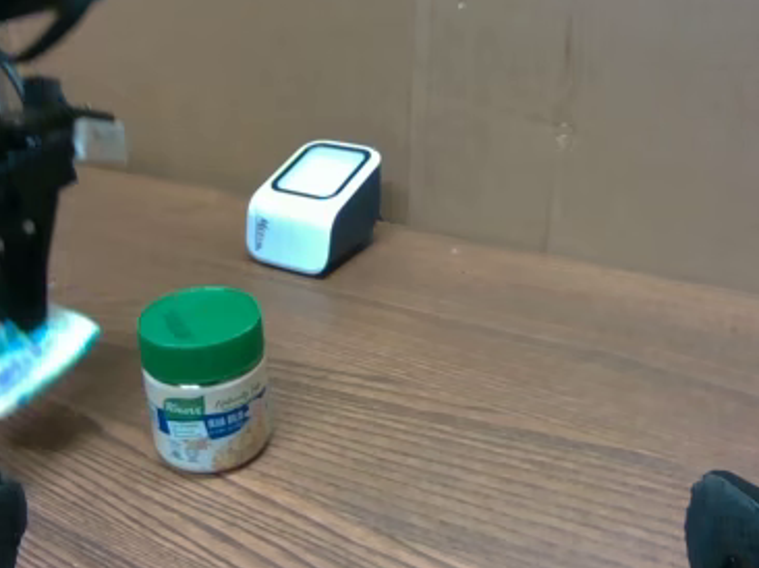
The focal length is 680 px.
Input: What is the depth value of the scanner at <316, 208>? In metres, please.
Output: 0.584
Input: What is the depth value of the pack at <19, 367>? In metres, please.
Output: 0.355
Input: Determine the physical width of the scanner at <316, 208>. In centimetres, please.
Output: 11.9
